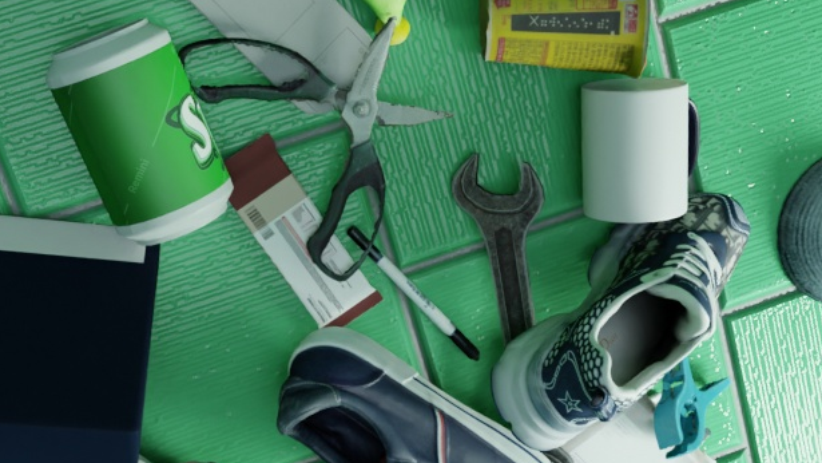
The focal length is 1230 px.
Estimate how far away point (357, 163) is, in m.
0.877
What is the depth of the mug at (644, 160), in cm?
93.5
